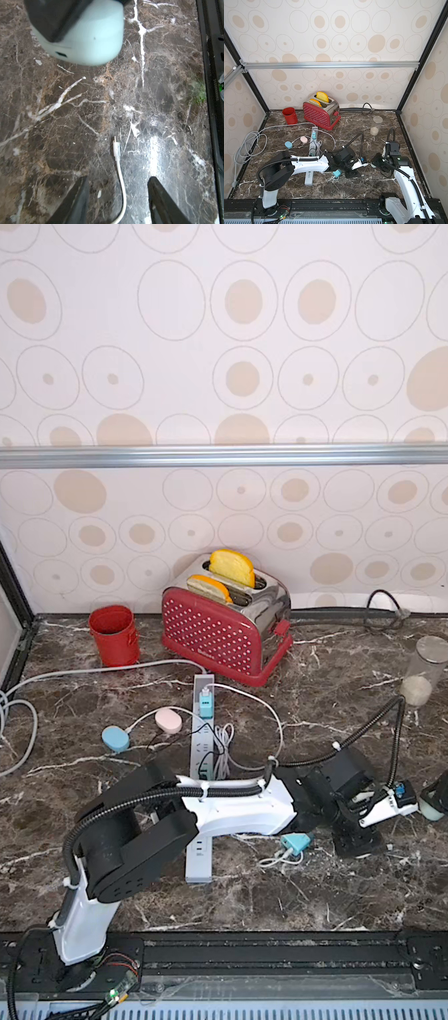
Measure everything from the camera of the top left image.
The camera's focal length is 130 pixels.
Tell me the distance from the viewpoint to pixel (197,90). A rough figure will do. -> 19 centimetres
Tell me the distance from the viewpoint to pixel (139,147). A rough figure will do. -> 16 centimetres
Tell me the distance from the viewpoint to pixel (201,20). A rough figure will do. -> 23 centimetres
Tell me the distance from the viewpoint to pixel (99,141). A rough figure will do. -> 16 centimetres
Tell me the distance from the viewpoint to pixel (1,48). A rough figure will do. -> 18 centimetres
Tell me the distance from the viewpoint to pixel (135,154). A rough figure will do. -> 16 centimetres
